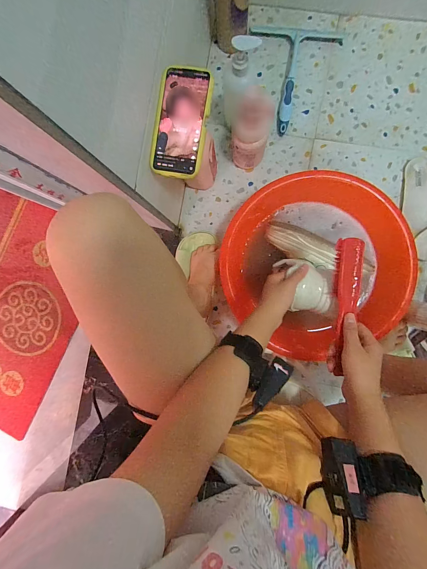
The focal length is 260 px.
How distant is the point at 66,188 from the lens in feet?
1.30

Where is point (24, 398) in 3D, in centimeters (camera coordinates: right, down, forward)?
(-55.0, 33.2, 75.4)

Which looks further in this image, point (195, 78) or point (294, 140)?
point (294, 140)

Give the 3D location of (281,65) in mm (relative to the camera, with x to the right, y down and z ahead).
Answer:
(167, -541, 640)

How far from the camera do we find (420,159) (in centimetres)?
61.1

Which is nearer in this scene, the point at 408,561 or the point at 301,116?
the point at 408,561

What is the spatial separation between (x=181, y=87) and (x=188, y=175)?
5.35 inches

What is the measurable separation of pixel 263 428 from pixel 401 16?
0.94m

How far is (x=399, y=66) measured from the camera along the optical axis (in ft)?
2.02

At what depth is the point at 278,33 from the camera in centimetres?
62.7

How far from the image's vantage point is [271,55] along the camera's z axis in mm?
640

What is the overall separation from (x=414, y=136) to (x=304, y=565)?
2.679ft

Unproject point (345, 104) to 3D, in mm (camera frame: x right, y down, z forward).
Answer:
(321, -436, 630)

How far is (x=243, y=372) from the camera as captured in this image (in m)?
0.33

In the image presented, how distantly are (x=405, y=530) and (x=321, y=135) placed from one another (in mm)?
724

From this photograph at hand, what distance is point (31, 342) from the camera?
74.7 centimetres

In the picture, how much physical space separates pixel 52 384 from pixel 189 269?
0.54 m

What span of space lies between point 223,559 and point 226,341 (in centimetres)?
21.2

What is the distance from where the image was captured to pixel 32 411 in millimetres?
752

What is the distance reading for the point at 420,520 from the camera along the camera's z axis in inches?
10.09

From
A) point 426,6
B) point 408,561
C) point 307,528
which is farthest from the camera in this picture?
point 426,6

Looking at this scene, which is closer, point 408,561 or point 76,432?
point 408,561

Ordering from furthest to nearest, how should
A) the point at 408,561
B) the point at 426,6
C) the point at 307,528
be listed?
the point at 426,6 > the point at 408,561 > the point at 307,528
